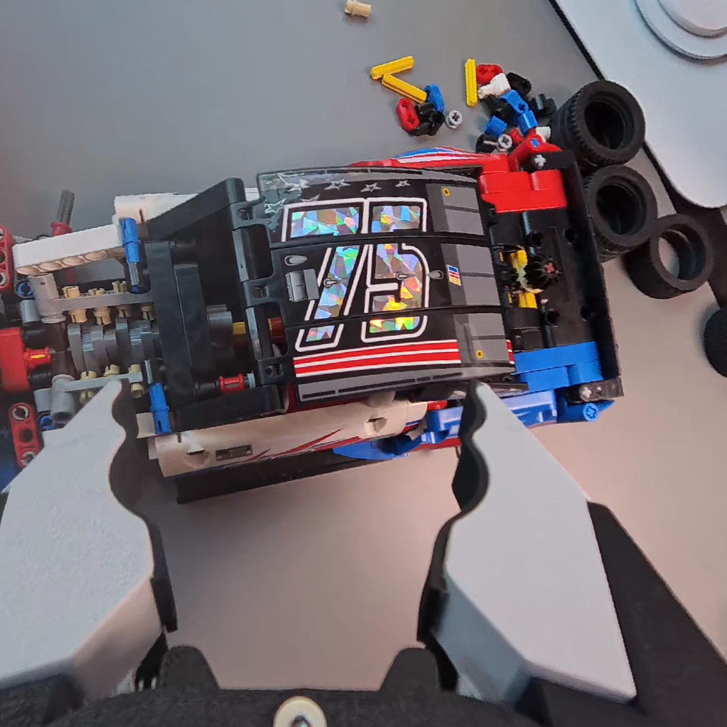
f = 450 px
the surface at (442, 455) range from camera - 8.6 in.
estimated depth of the surface at (301, 148) - 8.8 in.
the surface at (14, 557) z-depth - 2.5 in.
